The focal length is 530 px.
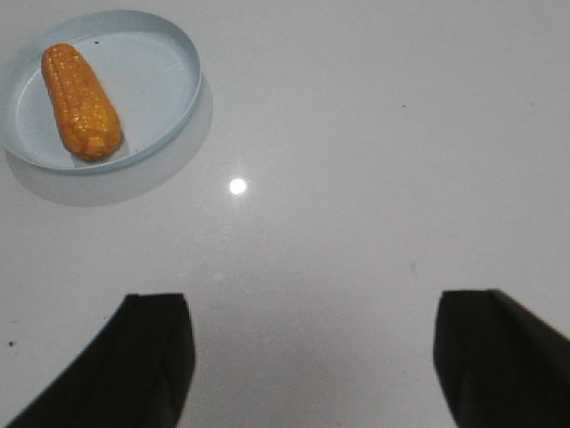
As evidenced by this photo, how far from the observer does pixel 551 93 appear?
45.1cm

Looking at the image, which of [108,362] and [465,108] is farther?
[465,108]

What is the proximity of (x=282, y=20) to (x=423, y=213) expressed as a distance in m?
0.246

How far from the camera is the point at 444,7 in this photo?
1.676ft

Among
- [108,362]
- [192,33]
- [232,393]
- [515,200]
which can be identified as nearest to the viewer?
[108,362]

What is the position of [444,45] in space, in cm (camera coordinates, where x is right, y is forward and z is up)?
(14.8, 48.6, 15.6)

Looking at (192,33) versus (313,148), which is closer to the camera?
(313,148)

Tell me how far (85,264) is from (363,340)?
0.212 m

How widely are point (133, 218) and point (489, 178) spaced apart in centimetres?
28.1

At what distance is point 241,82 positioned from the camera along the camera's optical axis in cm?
48.4

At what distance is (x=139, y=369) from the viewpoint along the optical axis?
8.9cm

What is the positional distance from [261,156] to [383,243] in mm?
125

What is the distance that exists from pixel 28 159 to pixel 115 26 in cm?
16.2

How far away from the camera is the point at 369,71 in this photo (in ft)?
1.570

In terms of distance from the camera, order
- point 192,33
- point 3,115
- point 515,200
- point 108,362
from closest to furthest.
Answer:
point 108,362 → point 515,200 → point 3,115 → point 192,33

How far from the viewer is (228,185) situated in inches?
17.01

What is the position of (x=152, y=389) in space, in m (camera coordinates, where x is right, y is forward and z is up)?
(-0.020, 0.085, -0.027)

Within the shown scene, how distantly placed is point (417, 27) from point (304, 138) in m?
0.166

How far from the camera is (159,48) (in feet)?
1.679

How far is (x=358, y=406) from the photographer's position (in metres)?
0.345

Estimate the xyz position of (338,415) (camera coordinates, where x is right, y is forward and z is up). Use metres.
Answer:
(0.034, 0.344, -0.127)

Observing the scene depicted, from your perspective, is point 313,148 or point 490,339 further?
point 313,148

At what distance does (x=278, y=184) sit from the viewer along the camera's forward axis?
1.407 ft
